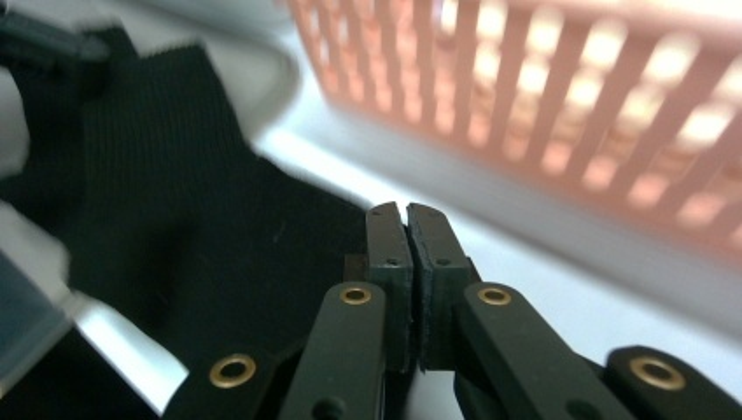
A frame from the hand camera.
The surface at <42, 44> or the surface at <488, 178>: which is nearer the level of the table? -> surface at <488, 178>
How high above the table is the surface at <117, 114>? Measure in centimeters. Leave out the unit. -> 1.8
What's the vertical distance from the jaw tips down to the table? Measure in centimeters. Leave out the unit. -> 3.7
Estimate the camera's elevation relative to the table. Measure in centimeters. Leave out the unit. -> 13.8
